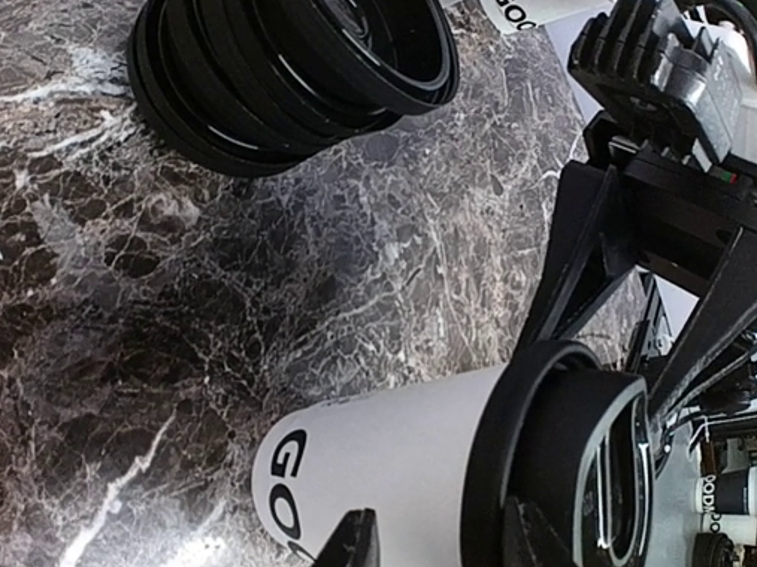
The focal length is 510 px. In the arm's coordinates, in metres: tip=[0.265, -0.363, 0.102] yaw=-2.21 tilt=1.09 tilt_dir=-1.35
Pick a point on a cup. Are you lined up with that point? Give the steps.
Cup: at (396, 473)
Spot straight below the gripper: (440, 528)
Error right in the picture: about 0.003 m
Error up in the picture: about 0.011 m
Picture right, in the arm's axes = (cos(yaw), sin(yaw)) = (cos(-2.21), sin(-2.21)) = (-0.597, -0.803)
Picture up, in the arm's axes = (-sin(yaw), cos(yaw)) = (0.803, -0.597)
Move = error right * picture right + error up * picture up = 0.003 * (-0.597, -0.803) + 0.011 * (0.803, -0.597) = (0.007, -0.009) m
Goal = tip + move = (0.265, -0.363) + (0.007, -0.009) = (0.272, -0.372) m
Distance to move = sqrt(0.007^2 + (-0.009)^2) = 0.011 m
Lined up (within 0.02 m)? 0.011 < 0.02, so yes
